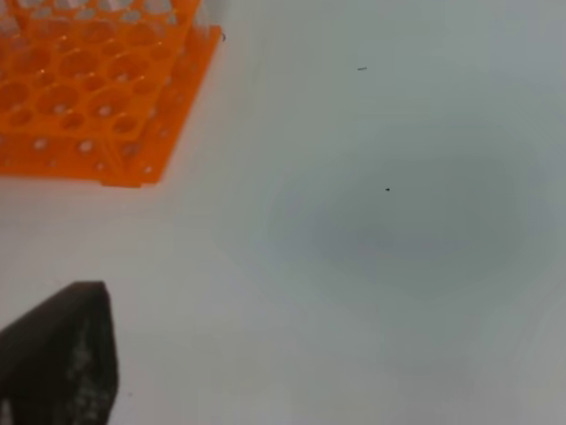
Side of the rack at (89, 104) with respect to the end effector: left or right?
left

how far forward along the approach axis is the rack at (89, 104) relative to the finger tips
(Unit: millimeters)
about 341 millimeters

